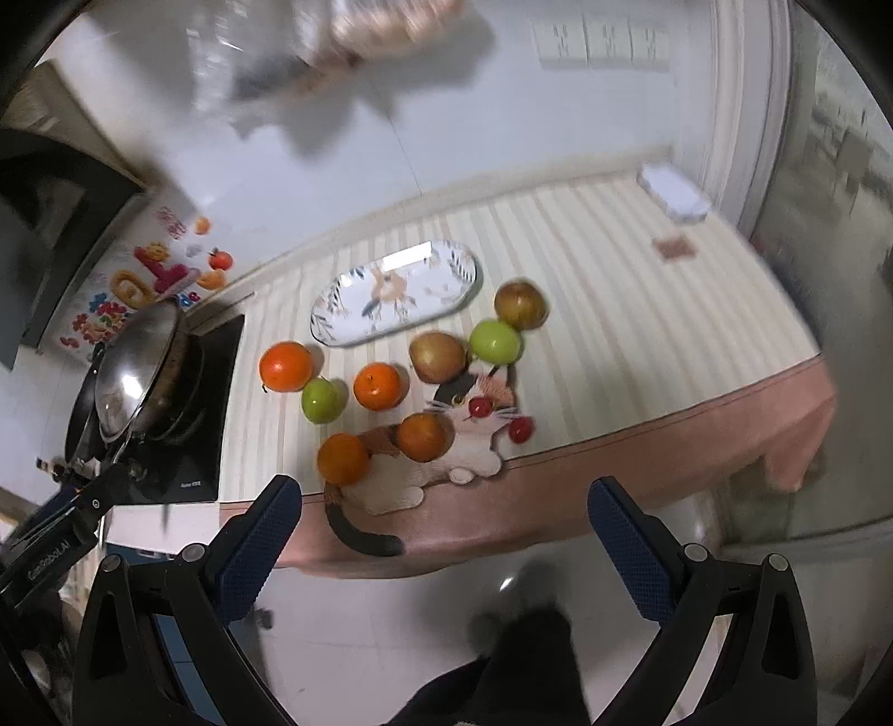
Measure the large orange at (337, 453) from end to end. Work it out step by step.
Physical size ≈ 6.2 cm
Endpoints: (327, 438), (357, 482)
Size in pixels = √((357 − 327)² + (482 − 438)²) = 53 px
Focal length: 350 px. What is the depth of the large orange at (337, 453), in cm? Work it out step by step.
Distance = focal length × physical size / size in pixels = 350 × 6.2 / 53 = 40.9 cm
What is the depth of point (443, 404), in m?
0.432
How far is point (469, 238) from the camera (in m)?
0.561
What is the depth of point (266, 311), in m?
0.631
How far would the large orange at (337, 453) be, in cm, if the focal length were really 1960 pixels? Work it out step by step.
Distance = focal length × physical size / size in pixels = 1960 × 6.2 / 53 = 229.3 cm
